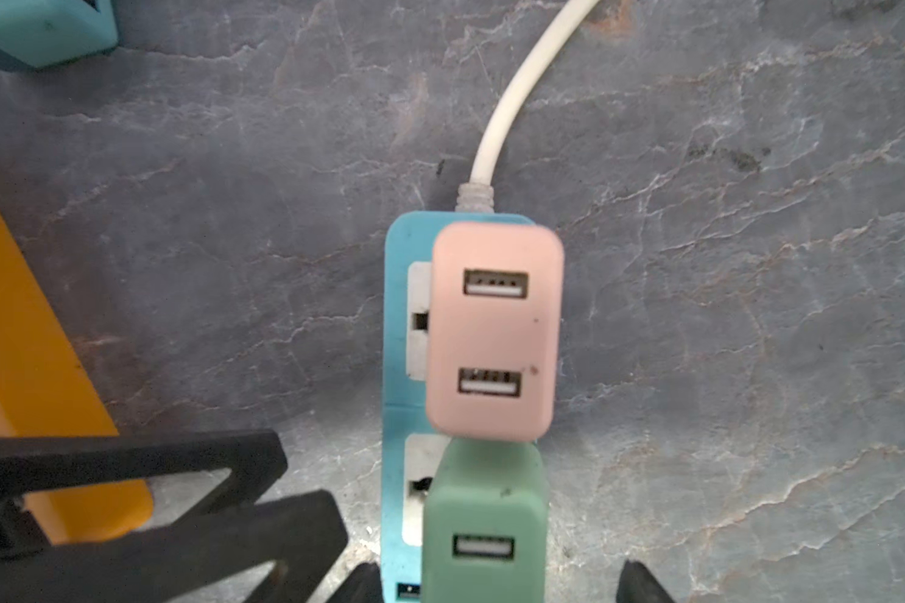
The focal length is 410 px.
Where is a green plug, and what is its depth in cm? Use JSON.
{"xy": [486, 511], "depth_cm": 8.1}
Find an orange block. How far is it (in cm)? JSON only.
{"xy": [19, 387], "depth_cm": 14.2}
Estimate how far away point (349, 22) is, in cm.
14.9
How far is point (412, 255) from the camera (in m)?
0.123
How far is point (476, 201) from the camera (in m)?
0.137
